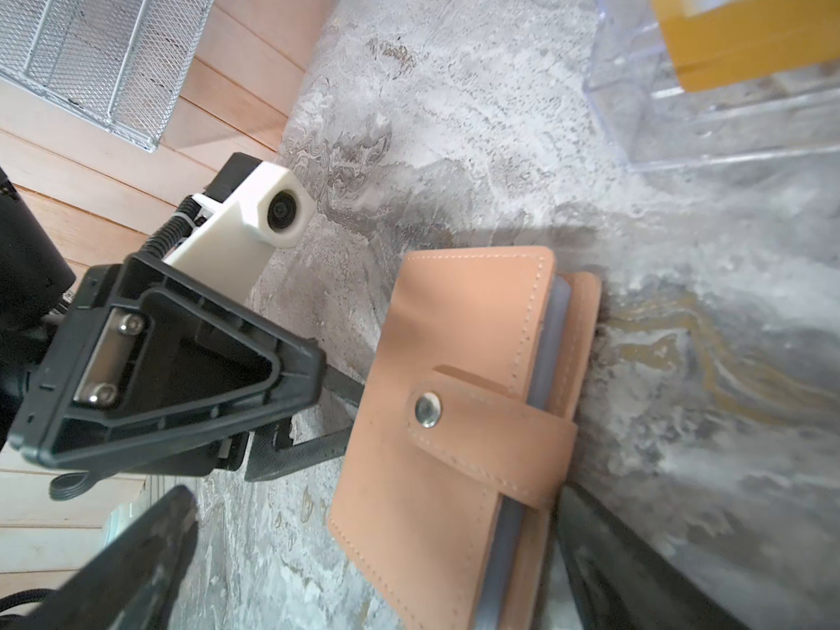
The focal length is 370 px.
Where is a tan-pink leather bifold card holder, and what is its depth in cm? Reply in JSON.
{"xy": [448, 415], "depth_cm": 9.7}
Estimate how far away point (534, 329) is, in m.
0.10
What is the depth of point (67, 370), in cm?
11.6
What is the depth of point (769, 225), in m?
0.09
